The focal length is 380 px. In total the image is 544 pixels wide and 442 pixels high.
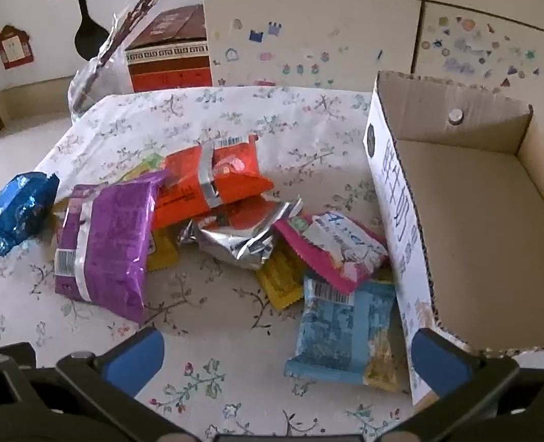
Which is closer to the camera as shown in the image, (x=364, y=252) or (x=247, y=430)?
(x=247, y=430)

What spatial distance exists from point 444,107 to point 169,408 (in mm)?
353

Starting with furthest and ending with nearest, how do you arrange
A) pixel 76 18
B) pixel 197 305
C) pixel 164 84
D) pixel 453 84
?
pixel 76 18 → pixel 164 84 → pixel 453 84 → pixel 197 305

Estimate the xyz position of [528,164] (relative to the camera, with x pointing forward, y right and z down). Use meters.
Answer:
(0.341, 0.276, -0.065)

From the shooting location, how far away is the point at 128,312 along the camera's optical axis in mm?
244

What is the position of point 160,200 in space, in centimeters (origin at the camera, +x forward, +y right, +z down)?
(26.4, -7.9, -1.5)

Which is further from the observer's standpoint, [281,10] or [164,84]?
[164,84]

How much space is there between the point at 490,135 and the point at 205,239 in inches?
12.27

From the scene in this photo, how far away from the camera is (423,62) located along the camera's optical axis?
0.41m

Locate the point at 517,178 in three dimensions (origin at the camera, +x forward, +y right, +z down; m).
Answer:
(0.336, 0.254, -0.048)

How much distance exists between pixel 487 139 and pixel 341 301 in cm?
26.2

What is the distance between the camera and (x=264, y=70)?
460 millimetres

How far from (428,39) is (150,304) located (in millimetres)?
413

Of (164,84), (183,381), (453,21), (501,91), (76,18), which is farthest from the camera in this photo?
(76,18)

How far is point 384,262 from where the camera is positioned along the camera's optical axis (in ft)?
0.88

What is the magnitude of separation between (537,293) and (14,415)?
322 mm

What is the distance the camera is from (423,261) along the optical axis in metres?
0.20

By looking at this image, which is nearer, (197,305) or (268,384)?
(268,384)

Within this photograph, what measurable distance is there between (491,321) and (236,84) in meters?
0.41

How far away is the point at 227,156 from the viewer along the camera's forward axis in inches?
11.11

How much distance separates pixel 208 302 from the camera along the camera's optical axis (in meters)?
0.26

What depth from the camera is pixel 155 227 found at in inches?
10.50

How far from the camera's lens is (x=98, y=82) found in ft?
2.70
